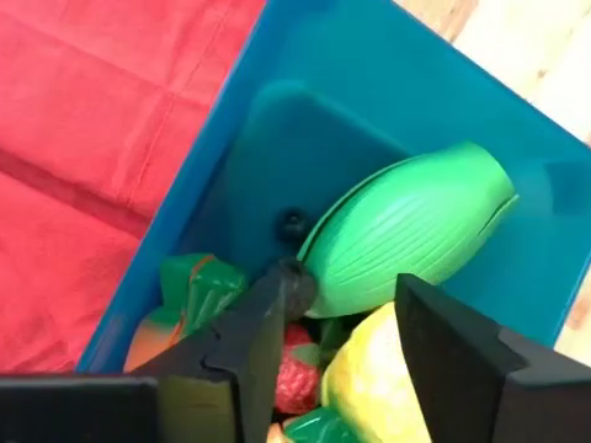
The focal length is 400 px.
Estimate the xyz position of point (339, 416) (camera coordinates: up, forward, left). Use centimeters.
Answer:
(-6.4, 12.9, -1.4)

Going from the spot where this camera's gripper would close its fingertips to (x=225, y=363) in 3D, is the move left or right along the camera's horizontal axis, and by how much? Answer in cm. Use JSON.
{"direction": "left", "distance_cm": 2.5}

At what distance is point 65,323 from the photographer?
15.3cm

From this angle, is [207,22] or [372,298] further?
[207,22]

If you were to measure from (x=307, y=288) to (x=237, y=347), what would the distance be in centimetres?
7.4

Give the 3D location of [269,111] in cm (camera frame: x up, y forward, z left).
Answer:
(4.6, 16.8, 1.1)

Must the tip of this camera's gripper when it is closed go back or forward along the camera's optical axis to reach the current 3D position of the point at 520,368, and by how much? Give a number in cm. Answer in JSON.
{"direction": "back", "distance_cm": 5.1}

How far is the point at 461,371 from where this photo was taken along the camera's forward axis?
2.73 inches

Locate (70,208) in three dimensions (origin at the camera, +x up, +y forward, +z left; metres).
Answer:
(0.005, 0.150, 0.083)

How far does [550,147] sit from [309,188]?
0.091 meters

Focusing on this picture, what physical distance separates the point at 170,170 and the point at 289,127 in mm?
52

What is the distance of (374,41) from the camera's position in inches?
4.81

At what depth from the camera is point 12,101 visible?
0.470ft

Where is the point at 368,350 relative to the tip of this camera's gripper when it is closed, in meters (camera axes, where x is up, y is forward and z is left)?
(-0.021, 0.018, -0.009)

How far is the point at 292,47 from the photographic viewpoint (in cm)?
14.3

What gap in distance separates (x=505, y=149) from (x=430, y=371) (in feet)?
0.306

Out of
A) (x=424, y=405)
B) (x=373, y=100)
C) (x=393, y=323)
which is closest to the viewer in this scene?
(x=424, y=405)

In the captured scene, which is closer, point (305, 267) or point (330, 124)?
point (305, 267)

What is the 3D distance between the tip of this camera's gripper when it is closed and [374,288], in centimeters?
3.4

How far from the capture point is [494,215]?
0.139 meters

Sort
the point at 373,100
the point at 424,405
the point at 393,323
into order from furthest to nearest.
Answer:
the point at 373,100 > the point at 393,323 > the point at 424,405

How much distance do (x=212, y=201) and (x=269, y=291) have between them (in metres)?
0.082

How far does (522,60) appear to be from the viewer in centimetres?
19.3

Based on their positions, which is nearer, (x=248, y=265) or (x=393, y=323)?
(x=393, y=323)

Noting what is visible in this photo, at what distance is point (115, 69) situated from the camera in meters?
0.152

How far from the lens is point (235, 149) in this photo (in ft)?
0.546

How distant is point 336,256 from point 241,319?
2.72 inches
